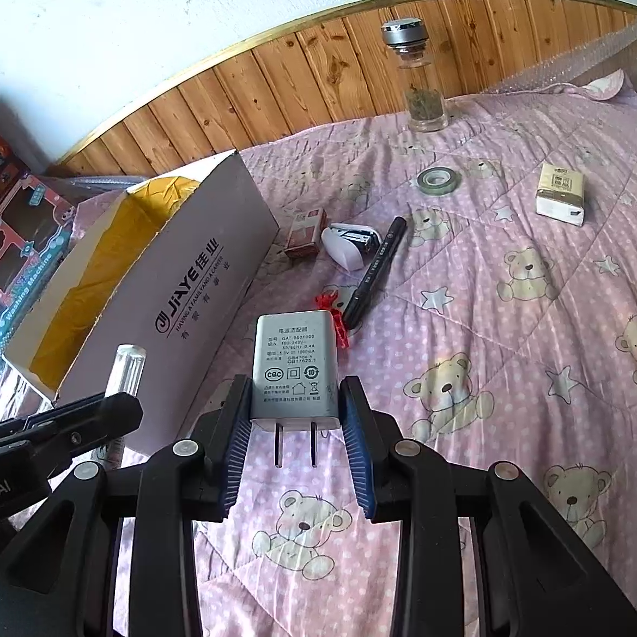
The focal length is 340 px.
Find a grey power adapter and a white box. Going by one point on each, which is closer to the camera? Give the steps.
Grey power adapter: pixel (296, 350), depth: about 12.0 cm
White box: pixel (173, 305), depth: about 27.3 cm
Depths: 12.0 < 27.3
Answer: grey power adapter
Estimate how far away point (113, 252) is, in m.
0.438
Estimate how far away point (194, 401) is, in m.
0.292
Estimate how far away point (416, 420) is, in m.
0.206
